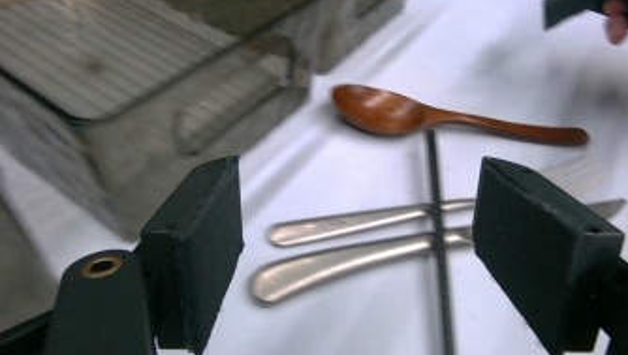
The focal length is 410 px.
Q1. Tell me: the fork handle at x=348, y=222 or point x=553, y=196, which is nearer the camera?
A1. Point x=553, y=196

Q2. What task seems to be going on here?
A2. A gripper seems to be getting ready to pick up or sort utensils on a white table.

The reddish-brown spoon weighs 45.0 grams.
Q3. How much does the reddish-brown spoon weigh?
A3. The reddish-brown spoon weighs 45.0 grams.

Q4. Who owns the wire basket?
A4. The photo can't show who owns the wire basket.

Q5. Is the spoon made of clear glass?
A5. No, it looks wooden.

